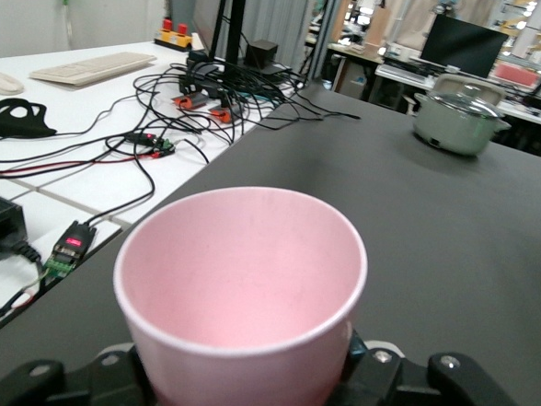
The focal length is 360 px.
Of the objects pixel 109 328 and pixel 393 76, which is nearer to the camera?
pixel 109 328

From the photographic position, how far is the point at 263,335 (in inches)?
6.46

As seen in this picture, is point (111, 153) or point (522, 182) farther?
point (522, 182)

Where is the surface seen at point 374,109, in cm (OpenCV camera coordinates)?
(41.7, -37.5, 141.0)

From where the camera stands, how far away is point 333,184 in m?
0.75

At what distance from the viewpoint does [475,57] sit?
8.848 ft

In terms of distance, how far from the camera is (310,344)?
0.289ft

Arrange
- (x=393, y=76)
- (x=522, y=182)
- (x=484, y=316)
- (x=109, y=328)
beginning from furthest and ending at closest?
(x=393, y=76) > (x=522, y=182) > (x=484, y=316) > (x=109, y=328)

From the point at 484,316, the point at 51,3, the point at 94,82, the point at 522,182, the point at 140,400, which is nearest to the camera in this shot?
the point at 140,400

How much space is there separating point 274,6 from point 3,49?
1.58 metres

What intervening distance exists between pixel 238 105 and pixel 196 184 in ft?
1.41

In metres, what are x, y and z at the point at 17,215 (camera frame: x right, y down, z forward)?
(-0.291, 0.015, 0.413)

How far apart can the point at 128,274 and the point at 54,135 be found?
2.310 feet

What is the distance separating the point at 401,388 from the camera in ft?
0.32

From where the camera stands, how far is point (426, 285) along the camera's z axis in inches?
21.03

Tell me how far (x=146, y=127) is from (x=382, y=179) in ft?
1.80

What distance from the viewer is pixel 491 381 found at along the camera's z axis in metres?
0.10

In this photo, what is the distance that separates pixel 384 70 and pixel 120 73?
1.94 metres

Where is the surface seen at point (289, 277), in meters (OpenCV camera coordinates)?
(0.008, 0.031, 0.150)

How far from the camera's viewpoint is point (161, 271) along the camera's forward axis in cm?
12.7

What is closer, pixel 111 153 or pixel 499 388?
pixel 499 388

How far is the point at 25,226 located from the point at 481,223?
81.7cm

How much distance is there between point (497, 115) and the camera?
42.14 inches
